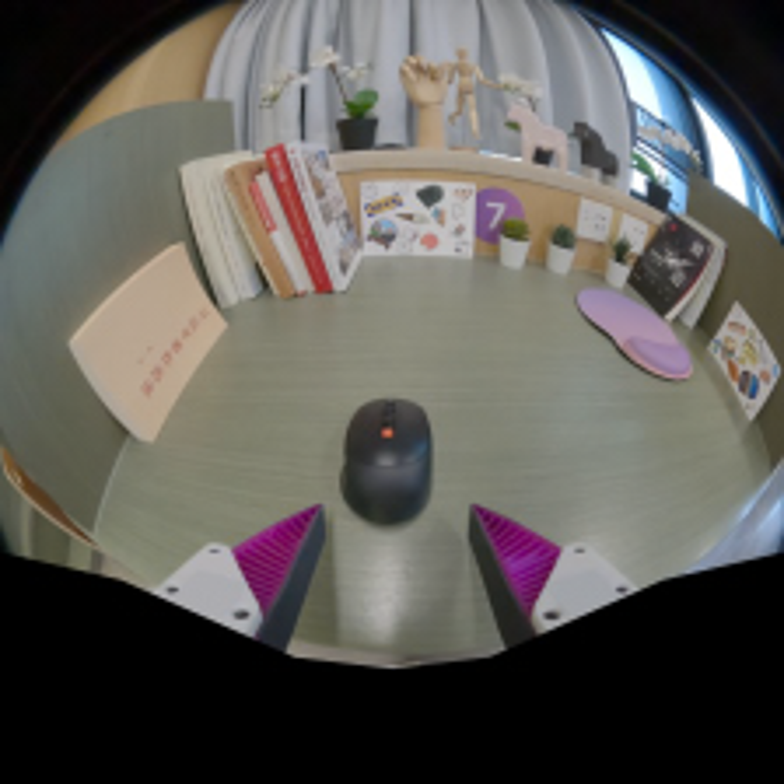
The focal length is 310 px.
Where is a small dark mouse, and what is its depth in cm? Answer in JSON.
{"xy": [386, 470], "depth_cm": 20.1}
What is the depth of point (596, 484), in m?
0.21
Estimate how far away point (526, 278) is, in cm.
48.0
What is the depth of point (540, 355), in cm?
32.9
